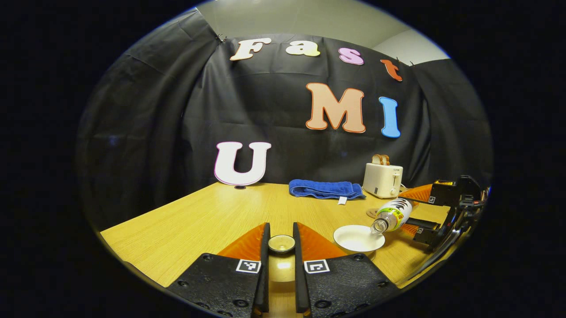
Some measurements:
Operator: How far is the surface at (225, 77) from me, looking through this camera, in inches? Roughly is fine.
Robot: The depth is 30 in.
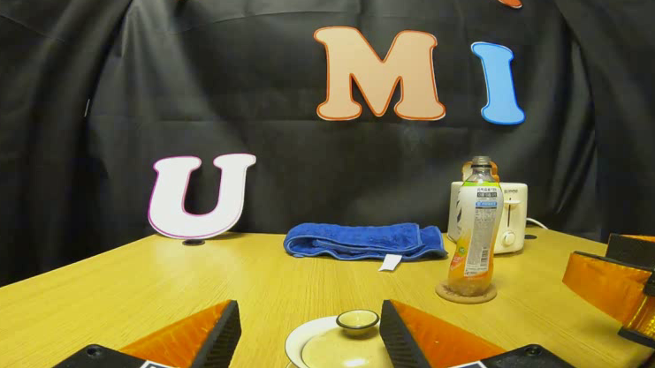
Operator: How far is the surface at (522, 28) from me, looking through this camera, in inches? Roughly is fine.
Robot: The depth is 28 in.
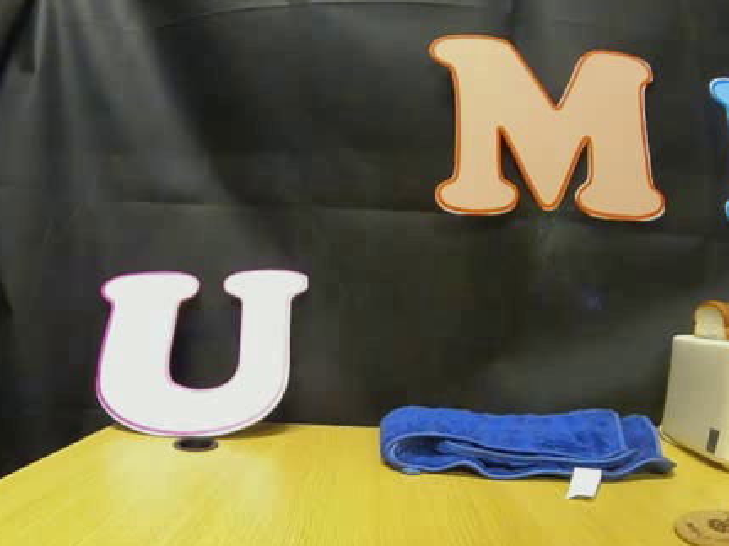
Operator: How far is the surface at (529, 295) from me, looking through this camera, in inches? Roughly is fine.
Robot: The depth is 31 in.
